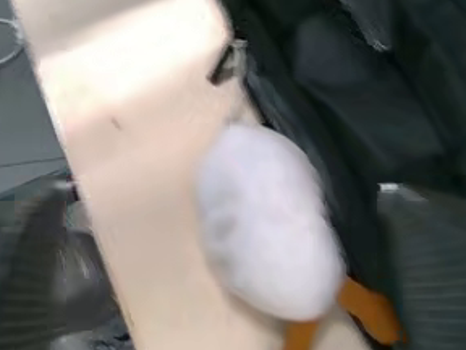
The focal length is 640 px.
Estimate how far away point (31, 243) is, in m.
0.085
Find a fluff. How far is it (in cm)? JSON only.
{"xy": [272, 250], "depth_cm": 26.1}
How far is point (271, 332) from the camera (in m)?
0.255
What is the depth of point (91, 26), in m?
0.374
